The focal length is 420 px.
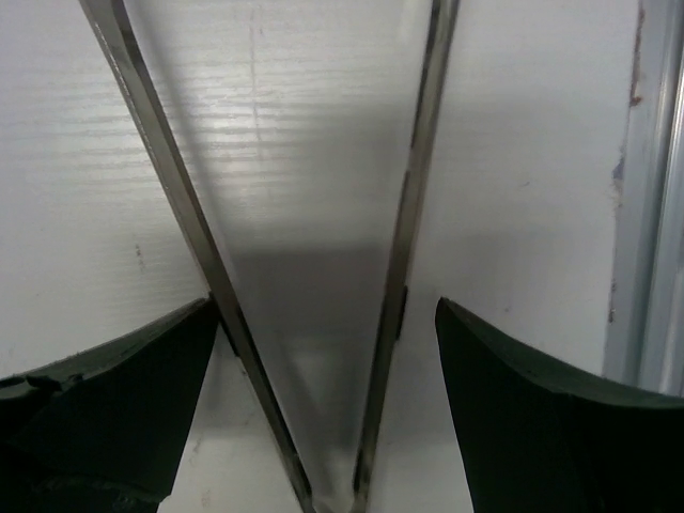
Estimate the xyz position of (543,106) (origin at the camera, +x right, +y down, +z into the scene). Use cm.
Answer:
(6.7, -5.2, 13.9)

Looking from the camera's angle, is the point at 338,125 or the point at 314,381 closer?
the point at 338,125

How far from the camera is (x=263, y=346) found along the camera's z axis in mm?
154

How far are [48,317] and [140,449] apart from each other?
78 millimetres

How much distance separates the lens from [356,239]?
0.480 ft

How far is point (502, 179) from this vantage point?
0.144m

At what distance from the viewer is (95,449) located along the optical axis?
79 mm

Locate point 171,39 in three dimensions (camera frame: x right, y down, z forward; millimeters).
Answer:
(-52, -68, 126)

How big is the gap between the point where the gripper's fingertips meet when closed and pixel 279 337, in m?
0.020

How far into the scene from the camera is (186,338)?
0.124 m

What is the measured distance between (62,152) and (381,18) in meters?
0.109

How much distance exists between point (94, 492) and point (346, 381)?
0.095 metres

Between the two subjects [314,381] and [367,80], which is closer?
[367,80]

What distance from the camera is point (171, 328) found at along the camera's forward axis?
11.4 cm

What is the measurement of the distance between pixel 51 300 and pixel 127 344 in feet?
0.217

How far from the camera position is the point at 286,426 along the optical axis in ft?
0.539

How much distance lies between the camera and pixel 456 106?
0.137 meters

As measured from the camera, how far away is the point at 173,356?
0.114 metres

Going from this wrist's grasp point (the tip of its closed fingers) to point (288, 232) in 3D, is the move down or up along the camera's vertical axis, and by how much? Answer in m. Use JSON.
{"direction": "up", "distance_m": 0.027}

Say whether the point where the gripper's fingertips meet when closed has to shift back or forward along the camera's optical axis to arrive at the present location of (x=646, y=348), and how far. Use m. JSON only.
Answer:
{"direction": "forward", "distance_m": 0.028}

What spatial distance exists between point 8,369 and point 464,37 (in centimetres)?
19.4

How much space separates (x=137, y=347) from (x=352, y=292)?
0.075 m

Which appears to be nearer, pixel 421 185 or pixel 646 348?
pixel 421 185

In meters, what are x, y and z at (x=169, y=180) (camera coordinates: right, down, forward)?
(-0.057, -0.027, 0.136)

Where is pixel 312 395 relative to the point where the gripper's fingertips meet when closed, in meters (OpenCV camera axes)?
(-0.005, 0.035, 0.012)
